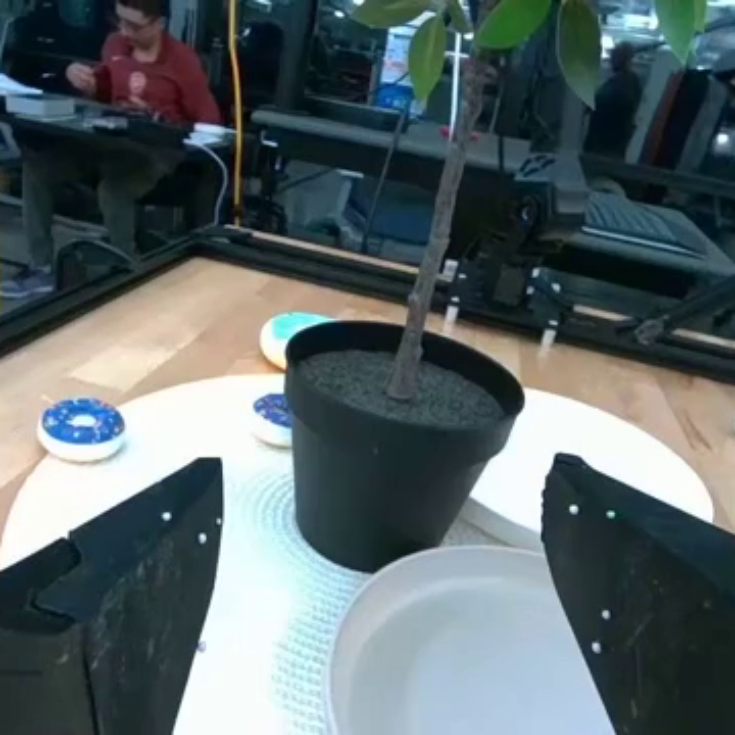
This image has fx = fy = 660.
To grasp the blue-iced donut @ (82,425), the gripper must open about 0.047 meters.
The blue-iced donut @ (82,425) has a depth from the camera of 0.388 meters.
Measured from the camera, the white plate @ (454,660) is 0.294 meters away.
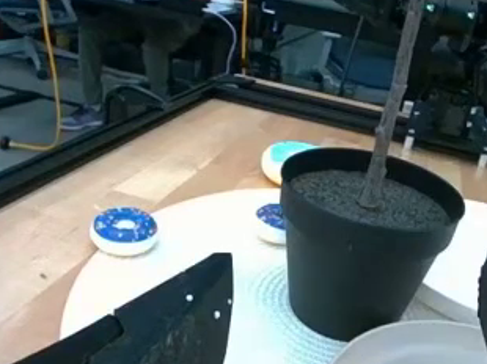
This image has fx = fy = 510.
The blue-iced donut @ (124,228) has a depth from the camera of 0.388 meters.
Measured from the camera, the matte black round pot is 0.301 meters away.
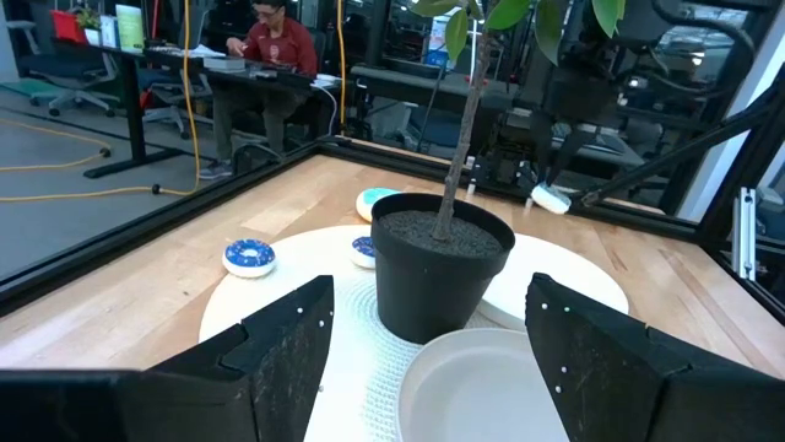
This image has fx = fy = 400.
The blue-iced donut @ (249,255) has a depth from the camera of 0.388 meters.
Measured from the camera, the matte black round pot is 0.301 meters away.
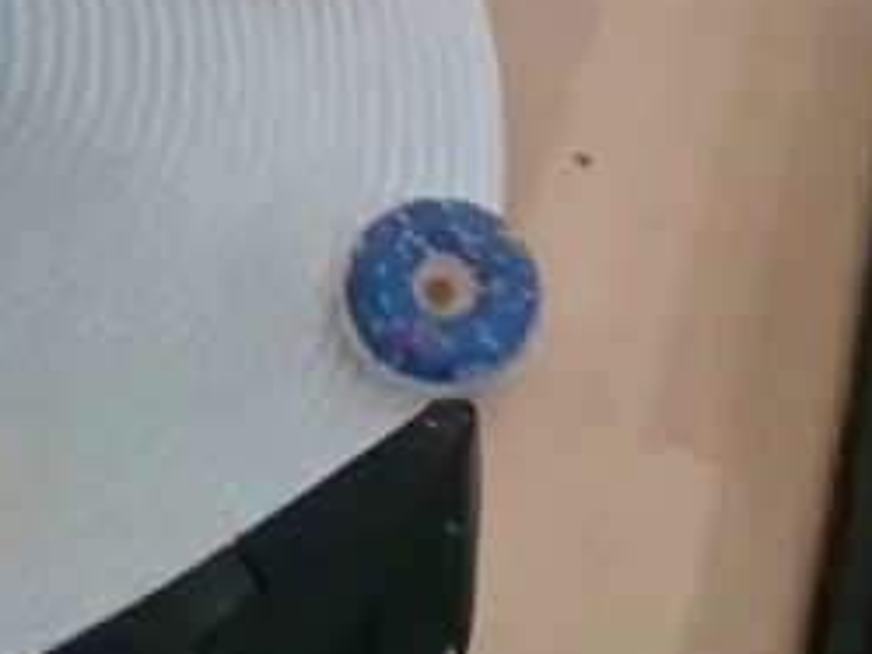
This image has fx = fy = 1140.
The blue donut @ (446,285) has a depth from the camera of 0.274 meters.
